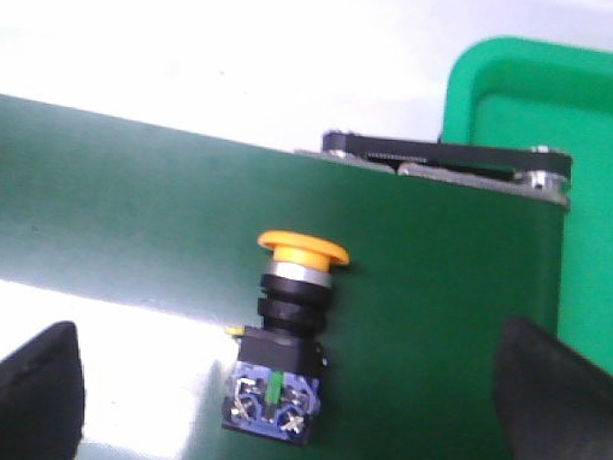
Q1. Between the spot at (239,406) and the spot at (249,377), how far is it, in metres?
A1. 0.011 metres

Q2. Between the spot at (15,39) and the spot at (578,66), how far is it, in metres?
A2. 0.332 metres

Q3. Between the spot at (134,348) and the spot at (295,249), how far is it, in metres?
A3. 0.080 metres

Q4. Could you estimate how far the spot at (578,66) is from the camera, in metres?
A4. 0.341 metres

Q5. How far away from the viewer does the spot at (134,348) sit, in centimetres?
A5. 25.1 centimetres

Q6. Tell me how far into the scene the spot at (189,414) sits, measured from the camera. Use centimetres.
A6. 24.6 centimetres

